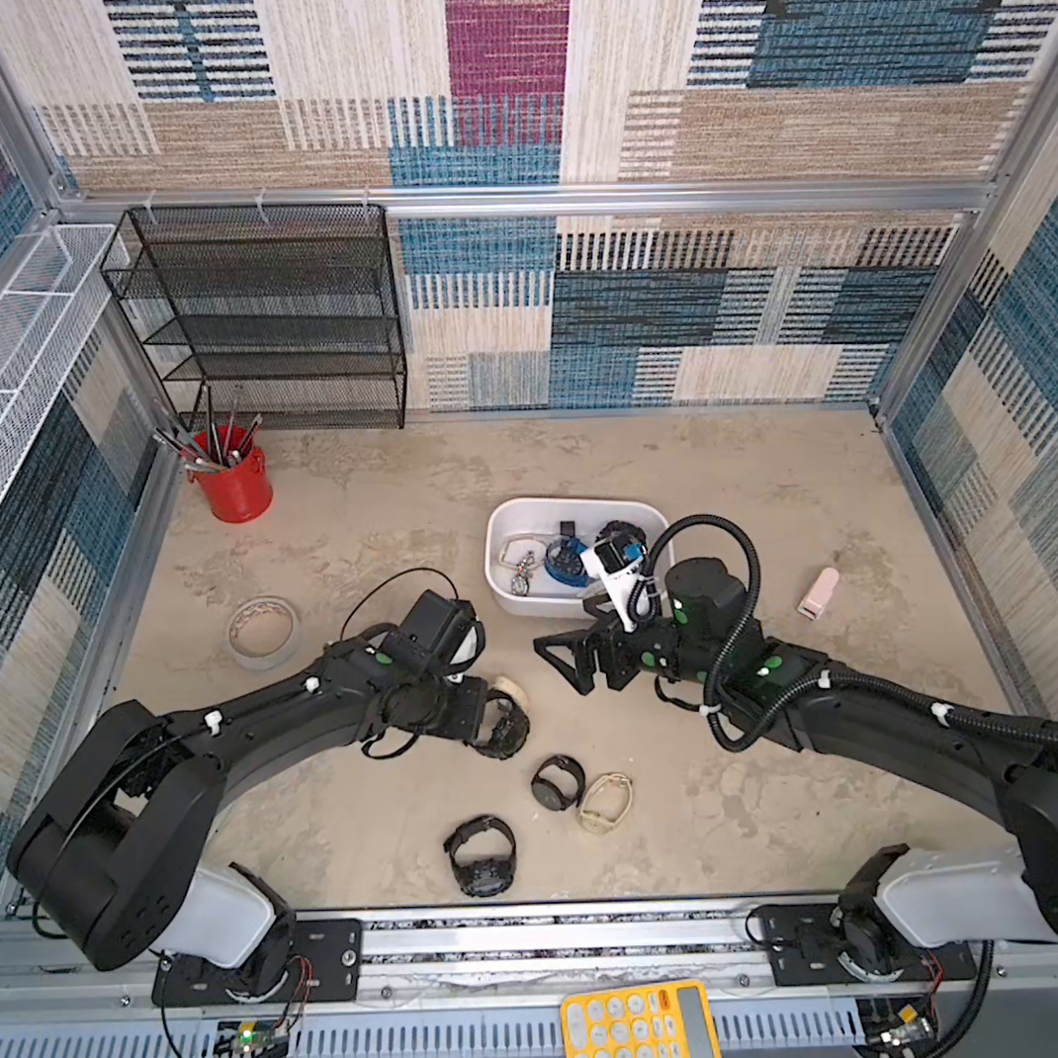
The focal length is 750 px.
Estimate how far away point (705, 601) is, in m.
0.651
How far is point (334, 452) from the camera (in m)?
1.192
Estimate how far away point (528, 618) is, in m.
0.998
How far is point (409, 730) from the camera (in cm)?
75.5
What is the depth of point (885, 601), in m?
1.011
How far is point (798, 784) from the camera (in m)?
0.864
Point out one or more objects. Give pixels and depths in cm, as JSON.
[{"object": "black slim band watch", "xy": [559, 783], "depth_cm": 85.6}, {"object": "red pen cup", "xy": [239, 491], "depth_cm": 109.6}, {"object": "black wire shelf rack", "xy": [314, 334], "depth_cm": 115.5}]
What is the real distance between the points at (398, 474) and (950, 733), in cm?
83.0
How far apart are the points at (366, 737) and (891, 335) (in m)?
1.007
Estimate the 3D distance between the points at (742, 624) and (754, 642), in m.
0.045
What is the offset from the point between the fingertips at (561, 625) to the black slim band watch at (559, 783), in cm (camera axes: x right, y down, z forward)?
-0.1, 18.4, 2.1
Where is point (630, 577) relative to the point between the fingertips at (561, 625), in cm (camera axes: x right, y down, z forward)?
6.1, -6.4, -9.2
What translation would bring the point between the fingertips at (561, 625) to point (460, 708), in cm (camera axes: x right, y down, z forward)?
-11.0, 8.1, -4.0
